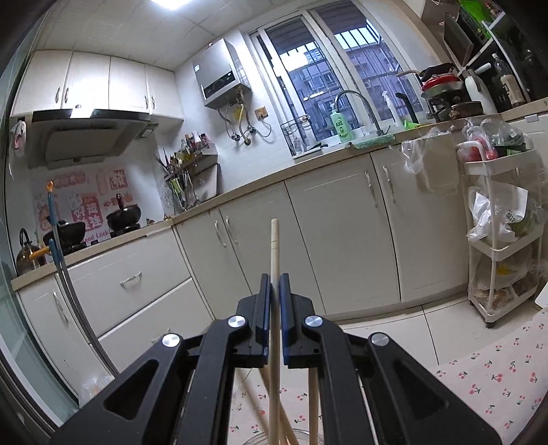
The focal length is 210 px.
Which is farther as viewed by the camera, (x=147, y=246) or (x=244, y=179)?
(x=244, y=179)

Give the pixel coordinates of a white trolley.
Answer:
(500, 240)

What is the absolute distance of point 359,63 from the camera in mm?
1108

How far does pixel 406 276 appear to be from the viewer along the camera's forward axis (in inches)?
30.40

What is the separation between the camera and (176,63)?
1409 millimetres

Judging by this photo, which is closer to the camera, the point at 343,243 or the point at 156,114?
the point at 343,243

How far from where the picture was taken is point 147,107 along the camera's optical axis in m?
1.235

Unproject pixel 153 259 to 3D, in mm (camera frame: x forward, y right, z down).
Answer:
(1006, -667, 163)

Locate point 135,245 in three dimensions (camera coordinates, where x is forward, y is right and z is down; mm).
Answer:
(919, -726, 82)

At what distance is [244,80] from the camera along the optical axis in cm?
124.2

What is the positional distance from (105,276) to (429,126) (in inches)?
59.54

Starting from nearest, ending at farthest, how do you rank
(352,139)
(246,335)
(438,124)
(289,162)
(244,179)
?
(246,335) → (438,124) → (352,139) → (289,162) → (244,179)

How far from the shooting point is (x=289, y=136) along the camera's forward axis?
1.375 m

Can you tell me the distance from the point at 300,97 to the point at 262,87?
297 millimetres

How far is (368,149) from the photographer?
2.305 ft

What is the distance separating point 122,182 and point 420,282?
2095 mm

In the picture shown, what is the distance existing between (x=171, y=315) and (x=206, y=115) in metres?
1.520

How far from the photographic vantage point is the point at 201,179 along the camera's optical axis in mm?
1578
